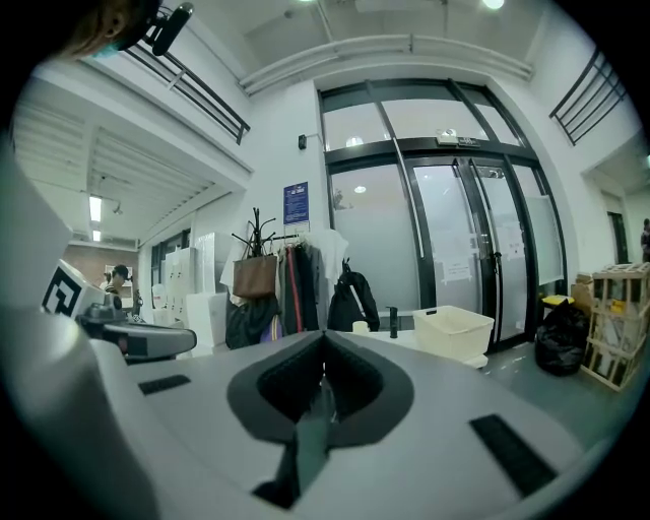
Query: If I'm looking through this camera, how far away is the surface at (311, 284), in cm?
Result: 112.7
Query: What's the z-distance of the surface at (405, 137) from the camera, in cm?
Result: 157.4
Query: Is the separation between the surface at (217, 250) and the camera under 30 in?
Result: no
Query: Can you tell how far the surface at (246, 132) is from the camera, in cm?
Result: 196.4
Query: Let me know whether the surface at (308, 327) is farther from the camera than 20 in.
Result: yes
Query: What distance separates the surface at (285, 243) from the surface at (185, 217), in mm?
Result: 2411
